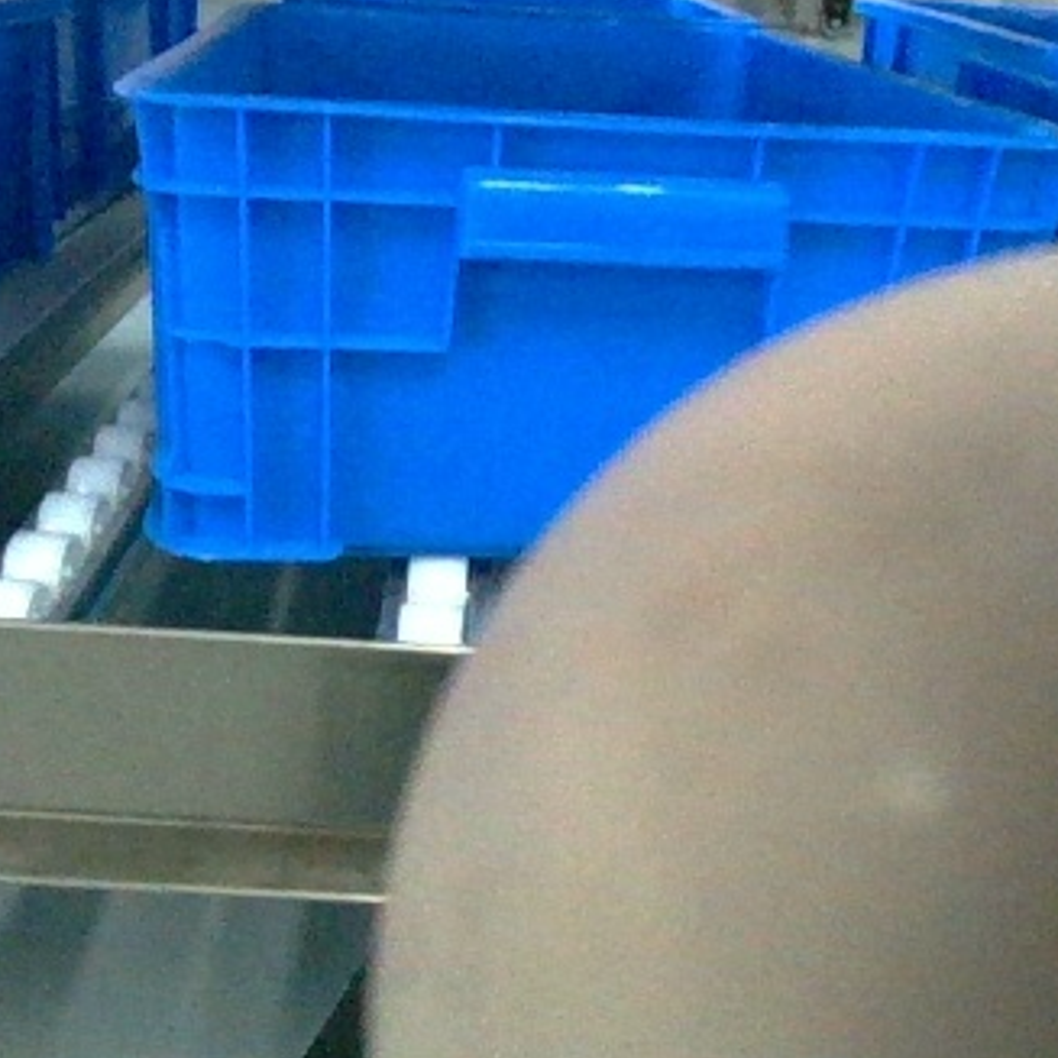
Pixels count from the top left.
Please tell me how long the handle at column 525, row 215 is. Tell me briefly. Lengthwise, the handle at column 525, row 215 comes in at around 10.4 centimeters.
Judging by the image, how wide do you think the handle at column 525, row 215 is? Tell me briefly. The span of the handle at column 525, row 215 from edge to edge is 2.6 centimeters.
